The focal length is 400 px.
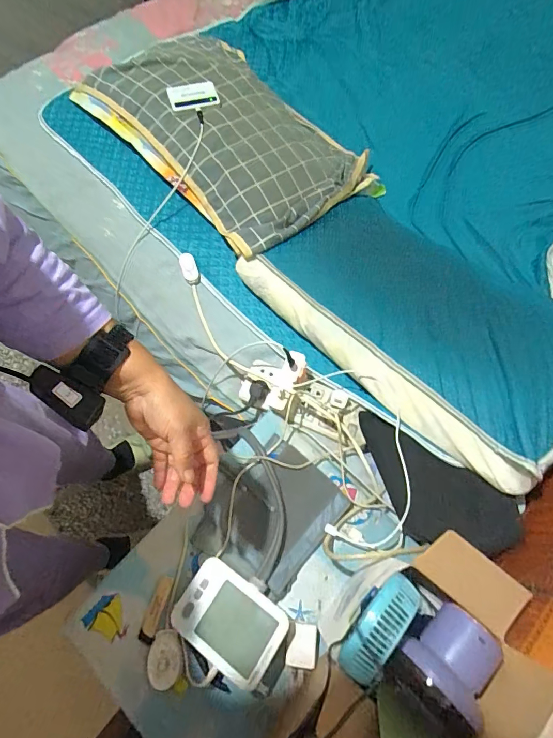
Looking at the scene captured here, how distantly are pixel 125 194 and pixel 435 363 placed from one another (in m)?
0.730

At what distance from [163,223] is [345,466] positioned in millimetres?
589

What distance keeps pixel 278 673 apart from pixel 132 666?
19.0 centimetres

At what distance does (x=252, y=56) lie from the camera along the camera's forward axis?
3.498 feet

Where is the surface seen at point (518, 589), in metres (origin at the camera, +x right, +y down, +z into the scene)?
(0.246, 0.224, 0.427)

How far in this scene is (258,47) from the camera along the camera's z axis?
106.0cm

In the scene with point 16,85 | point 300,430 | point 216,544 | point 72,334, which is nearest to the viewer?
point 72,334

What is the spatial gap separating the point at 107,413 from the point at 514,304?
1.089 m

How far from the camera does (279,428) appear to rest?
2.142 ft

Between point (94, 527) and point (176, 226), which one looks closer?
point (176, 226)

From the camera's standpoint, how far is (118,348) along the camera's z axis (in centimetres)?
38.4

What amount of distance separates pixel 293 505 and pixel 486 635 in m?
0.277

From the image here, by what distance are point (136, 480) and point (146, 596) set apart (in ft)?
2.086

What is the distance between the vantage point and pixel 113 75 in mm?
841

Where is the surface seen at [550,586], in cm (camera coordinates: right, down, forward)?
(28.8, 22.8, 44.3)

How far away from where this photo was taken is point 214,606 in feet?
1.710

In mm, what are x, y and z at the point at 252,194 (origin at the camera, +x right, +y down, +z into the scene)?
(-47, -339, 767)

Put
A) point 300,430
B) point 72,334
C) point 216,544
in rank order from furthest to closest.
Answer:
point 300,430, point 216,544, point 72,334

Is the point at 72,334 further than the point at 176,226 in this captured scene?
No

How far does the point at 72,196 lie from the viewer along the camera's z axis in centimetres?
88.2

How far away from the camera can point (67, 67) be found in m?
0.928

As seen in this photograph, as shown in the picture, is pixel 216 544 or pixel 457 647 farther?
pixel 216 544

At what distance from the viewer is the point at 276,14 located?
1.078 m
